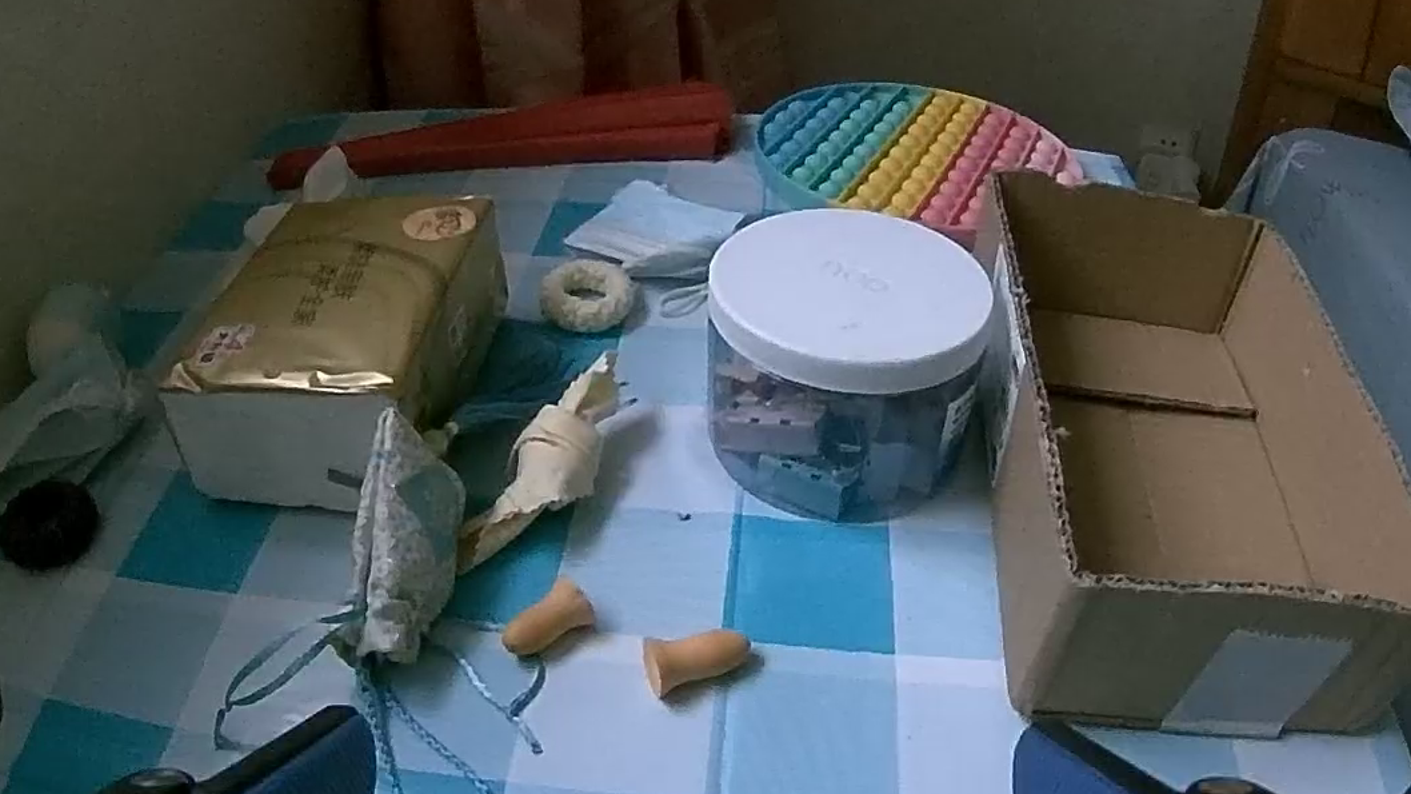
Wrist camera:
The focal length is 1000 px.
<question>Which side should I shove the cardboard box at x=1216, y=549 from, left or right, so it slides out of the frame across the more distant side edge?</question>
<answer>right</answer>
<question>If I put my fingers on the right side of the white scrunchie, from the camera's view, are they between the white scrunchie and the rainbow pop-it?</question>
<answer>yes</answer>
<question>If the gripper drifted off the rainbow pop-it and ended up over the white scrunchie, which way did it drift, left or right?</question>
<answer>left</answer>
